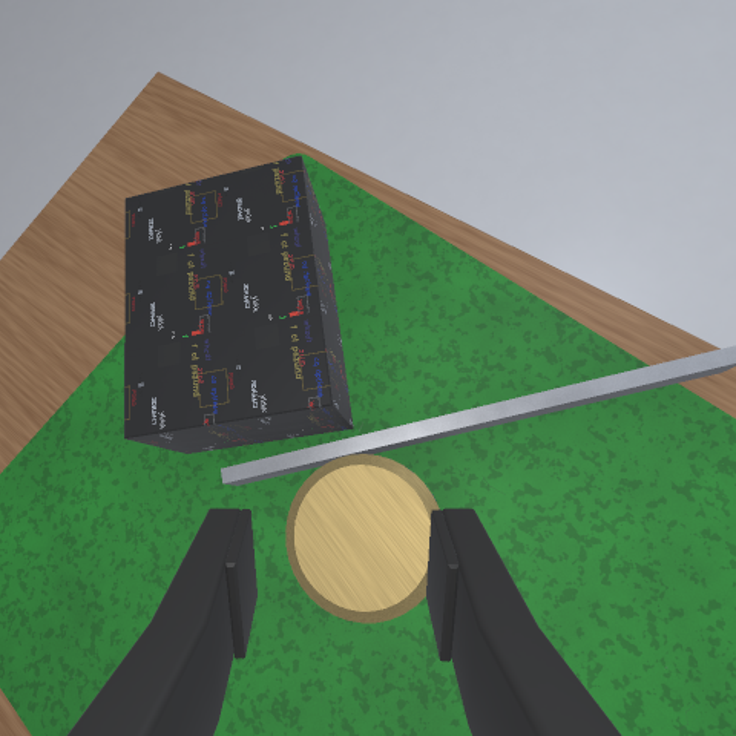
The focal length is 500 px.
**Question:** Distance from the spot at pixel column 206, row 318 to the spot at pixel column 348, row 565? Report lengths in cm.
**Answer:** 15.5

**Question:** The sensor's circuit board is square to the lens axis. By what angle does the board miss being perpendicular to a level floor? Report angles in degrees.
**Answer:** 73

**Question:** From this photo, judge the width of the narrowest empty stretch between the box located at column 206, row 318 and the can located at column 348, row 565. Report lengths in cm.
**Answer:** 3.3

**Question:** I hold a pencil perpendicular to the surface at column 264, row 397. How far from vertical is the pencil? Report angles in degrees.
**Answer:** 0

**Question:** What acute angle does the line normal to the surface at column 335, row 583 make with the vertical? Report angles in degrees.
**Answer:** 0

